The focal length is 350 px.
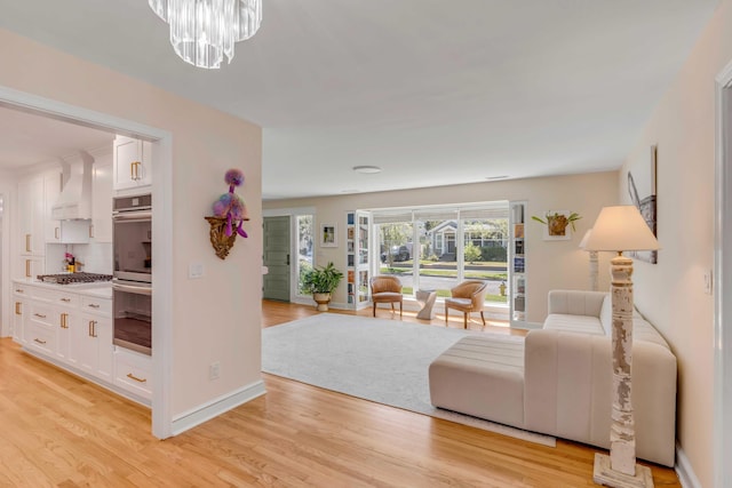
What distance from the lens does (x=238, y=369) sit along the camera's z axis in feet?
9.73

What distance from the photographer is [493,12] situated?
62.6 inches

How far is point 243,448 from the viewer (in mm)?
2318

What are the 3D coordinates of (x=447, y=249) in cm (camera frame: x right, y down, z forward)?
(160, 11, 693)

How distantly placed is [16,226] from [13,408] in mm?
3409

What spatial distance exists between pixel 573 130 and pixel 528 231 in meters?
2.55

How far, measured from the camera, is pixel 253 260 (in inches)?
122

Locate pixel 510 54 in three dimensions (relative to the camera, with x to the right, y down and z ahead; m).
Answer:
(0.80, -1.05, 1.95)

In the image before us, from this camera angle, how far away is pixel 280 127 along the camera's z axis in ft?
10.3

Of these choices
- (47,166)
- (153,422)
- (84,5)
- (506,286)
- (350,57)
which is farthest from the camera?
(506,286)

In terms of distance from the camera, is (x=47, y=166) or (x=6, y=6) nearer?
(x=6, y=6)

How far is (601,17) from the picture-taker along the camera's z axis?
1625 mm

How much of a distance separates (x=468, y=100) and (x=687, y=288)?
1.77m

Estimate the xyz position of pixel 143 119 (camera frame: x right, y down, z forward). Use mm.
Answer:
(-1451, -813, 2309)

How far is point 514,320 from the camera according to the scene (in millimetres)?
5723

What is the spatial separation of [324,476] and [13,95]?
2575 millimetres

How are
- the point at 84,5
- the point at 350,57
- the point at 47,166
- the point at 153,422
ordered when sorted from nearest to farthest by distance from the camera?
1. the point at 84,5
2. the point at 350,57
3. the point at 153,422
4. the point at 47,166

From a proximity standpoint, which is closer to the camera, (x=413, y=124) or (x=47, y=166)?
(x=413, y=124)

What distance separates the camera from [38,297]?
402 cm

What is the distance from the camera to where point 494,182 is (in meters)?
5.87

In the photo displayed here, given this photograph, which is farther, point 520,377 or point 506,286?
point 506,286

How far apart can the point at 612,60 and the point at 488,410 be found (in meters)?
2.44

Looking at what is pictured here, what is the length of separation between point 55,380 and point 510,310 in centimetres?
582
